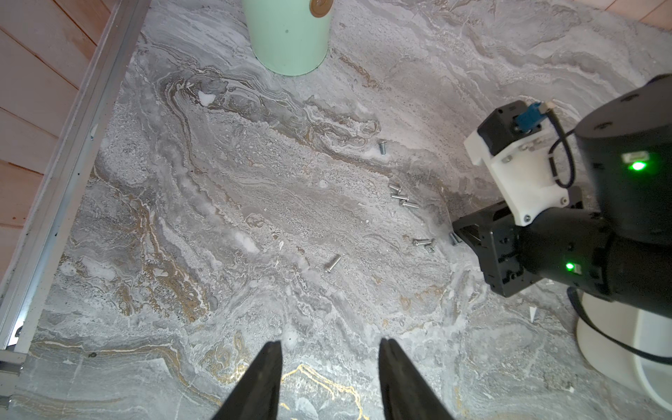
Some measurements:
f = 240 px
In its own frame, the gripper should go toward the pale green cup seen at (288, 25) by 4.4 cm left and 14.3 cm up.
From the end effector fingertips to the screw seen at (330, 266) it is 17.8 cm.
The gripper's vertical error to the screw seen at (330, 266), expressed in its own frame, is 8.5 cm down.
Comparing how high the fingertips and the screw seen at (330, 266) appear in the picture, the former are lower.
